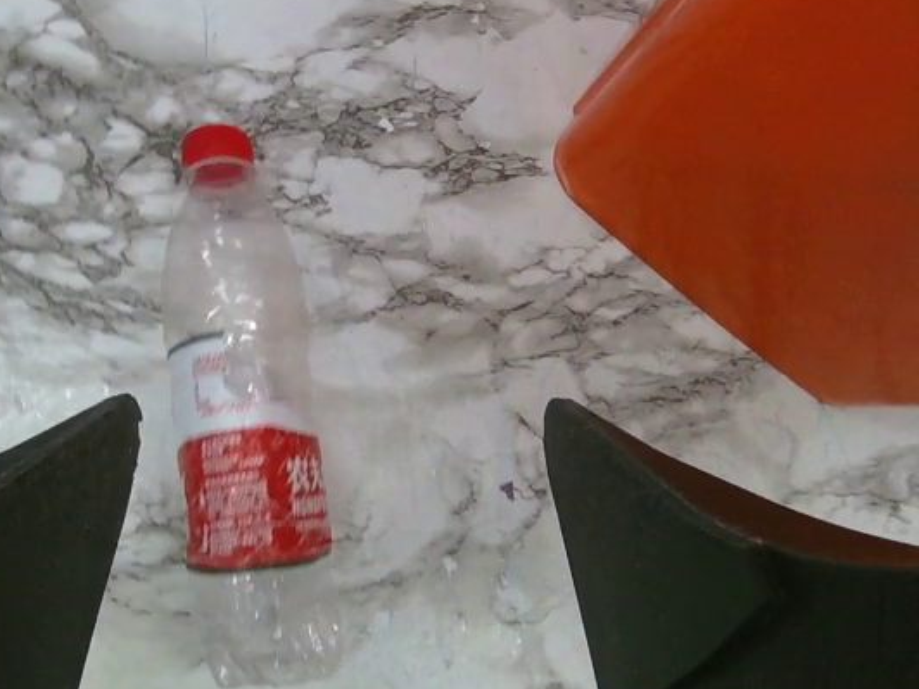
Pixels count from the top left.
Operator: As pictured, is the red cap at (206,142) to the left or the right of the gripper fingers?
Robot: Left.
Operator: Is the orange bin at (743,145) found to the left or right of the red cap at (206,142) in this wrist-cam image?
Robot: Right.
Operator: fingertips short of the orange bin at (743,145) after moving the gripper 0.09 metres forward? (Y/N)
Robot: Y.
